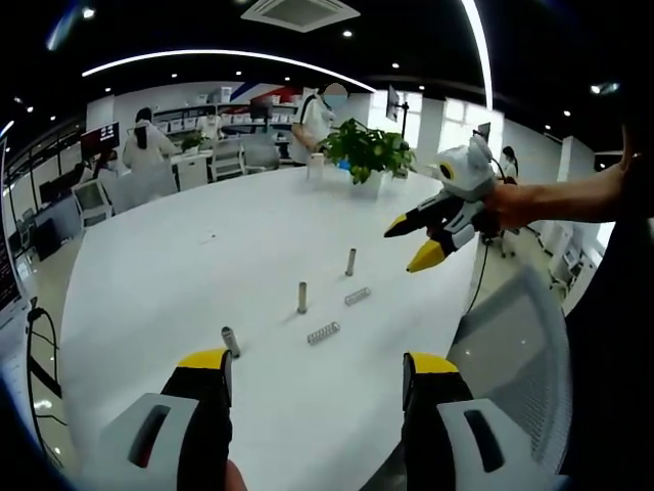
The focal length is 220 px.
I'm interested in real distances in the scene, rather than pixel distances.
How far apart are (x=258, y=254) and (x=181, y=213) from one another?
17.34 inches

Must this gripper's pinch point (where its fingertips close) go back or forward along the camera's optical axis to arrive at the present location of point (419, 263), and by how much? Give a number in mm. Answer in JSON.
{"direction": "forward", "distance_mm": 116}

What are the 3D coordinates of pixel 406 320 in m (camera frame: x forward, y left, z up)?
(0.336, -0.144, -0.111)

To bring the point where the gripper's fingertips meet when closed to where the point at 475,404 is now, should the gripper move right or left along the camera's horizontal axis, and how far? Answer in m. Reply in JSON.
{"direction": "right", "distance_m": 0.052}

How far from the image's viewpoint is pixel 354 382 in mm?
242

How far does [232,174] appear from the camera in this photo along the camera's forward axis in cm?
274.7

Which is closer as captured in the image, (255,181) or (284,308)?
(284,308)

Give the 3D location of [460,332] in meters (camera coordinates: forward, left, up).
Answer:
(0.337, -0.269, -0.151)

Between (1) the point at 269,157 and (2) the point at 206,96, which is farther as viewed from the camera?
(2) the point at 206,96

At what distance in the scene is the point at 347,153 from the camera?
785mm

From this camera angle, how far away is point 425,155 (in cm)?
465.9

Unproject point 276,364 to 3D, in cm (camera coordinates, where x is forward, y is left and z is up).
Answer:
(25.7, 6.0, -14.5)

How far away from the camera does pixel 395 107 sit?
1.826 meters

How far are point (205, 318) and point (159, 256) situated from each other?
10.71 inches

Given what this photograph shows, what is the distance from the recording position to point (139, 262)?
1.322ft

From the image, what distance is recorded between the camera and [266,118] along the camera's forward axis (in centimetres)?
356.1

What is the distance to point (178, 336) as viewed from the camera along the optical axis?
0.266m

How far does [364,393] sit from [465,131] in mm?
5857

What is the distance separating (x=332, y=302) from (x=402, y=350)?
14.3 centimetres

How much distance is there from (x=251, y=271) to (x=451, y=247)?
1.170 ft

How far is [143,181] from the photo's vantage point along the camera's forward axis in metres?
0.864

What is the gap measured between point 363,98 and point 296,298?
22.269ft

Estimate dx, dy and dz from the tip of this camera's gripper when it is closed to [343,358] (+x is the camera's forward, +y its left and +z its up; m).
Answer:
(0.157, -0.027, -0.084)

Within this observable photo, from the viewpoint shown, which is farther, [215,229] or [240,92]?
[240,92]

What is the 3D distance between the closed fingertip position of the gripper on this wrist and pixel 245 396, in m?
0.177

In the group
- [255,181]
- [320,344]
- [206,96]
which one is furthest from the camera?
[206,96]

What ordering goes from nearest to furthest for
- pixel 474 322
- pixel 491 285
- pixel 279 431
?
pixel 279 431 → pixel 474 322 → pixel 491 285
